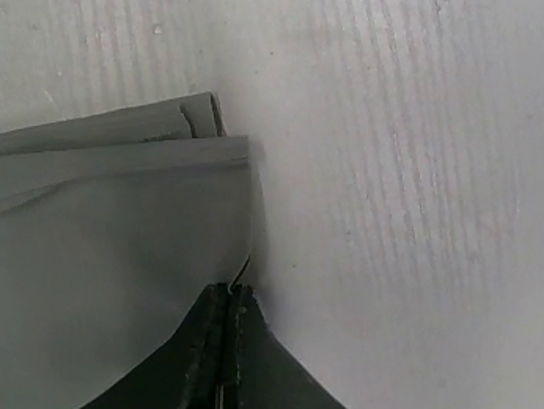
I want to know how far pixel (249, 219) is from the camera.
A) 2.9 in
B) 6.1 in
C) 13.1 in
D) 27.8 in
B)
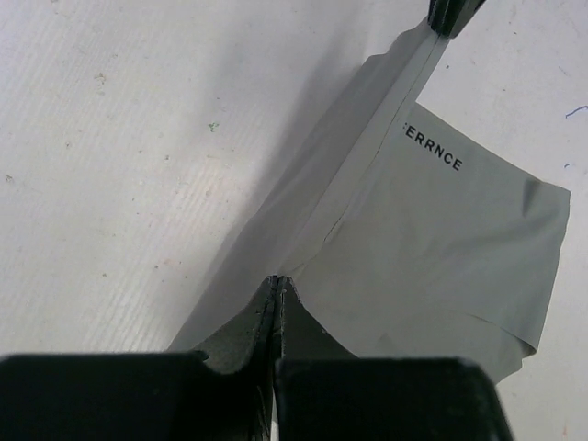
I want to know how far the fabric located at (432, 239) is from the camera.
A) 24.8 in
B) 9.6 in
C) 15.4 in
B)
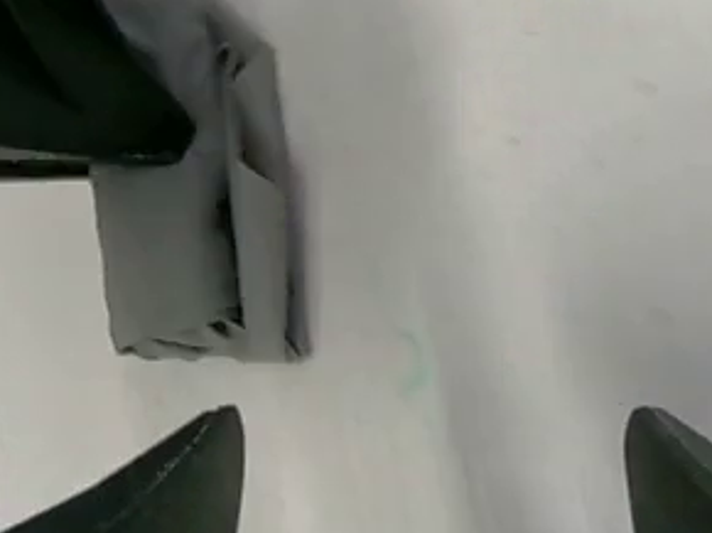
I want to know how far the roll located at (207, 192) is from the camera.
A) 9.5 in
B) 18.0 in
A)
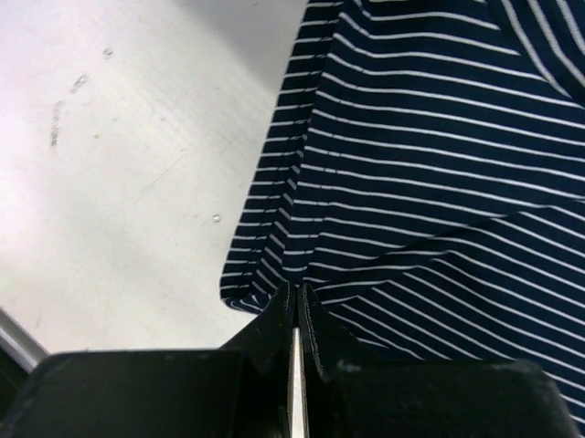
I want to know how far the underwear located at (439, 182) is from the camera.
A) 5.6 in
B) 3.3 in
A)
